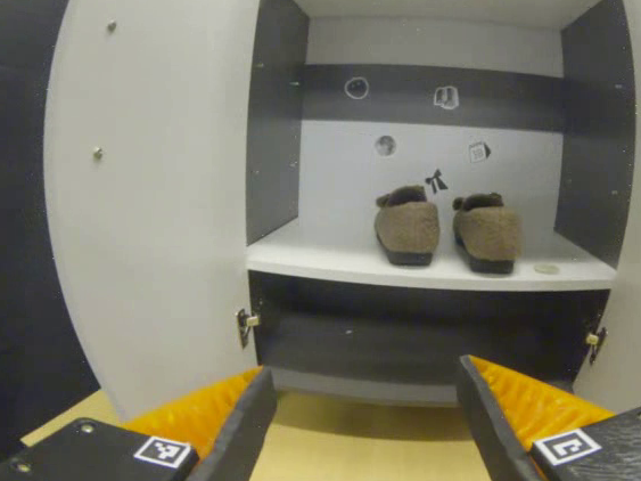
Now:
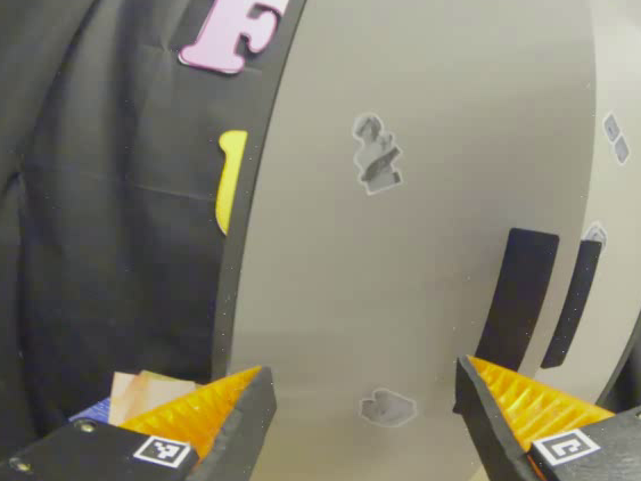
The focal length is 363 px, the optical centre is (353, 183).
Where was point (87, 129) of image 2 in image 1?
hidden
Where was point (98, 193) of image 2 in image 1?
hidden
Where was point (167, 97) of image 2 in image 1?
hidden
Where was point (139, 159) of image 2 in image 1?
hidden
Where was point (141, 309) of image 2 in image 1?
hidden
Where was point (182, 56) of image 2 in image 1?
hidden
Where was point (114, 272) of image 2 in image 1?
hidden
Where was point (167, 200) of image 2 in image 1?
hidden
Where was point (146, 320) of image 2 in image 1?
hidden
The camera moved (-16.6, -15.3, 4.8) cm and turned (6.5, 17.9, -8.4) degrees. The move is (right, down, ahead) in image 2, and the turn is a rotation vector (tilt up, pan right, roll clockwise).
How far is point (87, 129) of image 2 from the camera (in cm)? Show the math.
Same point in image 1: hidden, so can't triangulate
Depth ≈ 71.3 cm
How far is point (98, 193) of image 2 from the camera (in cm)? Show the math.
Same point in image 1: hidden, so can't triangulate
Depth ≈ 72.5 cm
